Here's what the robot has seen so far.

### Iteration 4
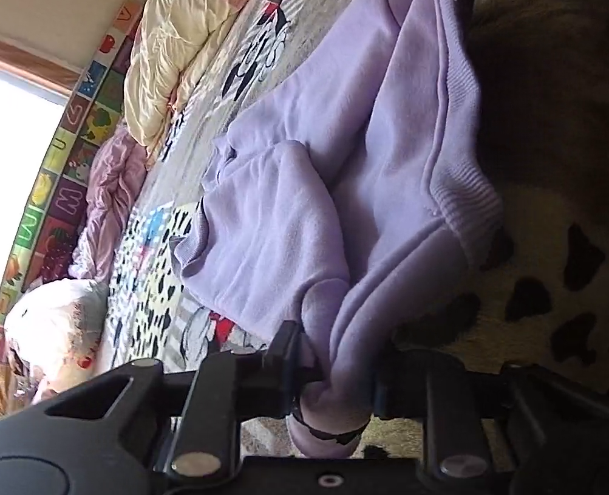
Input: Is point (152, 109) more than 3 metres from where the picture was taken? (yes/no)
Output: no
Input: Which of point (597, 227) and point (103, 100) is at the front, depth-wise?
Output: point (597, 227)
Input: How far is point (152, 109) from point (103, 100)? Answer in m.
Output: about 0.70 metres

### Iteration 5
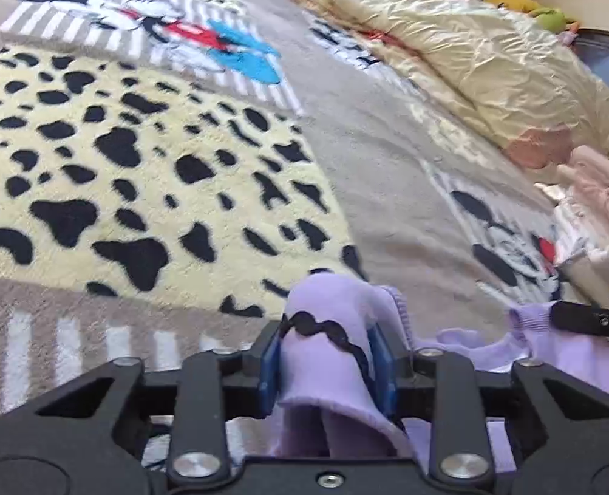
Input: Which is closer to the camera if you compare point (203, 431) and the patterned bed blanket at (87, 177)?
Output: point (203, 431)
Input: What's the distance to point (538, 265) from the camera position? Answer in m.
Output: about 0.52 metres
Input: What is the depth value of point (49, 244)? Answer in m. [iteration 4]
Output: about 1.67 metres
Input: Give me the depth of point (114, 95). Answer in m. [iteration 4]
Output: about 1.77 metres
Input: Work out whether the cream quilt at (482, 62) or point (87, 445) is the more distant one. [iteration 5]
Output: the cream quilt at (482, 62)
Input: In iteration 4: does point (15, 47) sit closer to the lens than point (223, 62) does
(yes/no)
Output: no
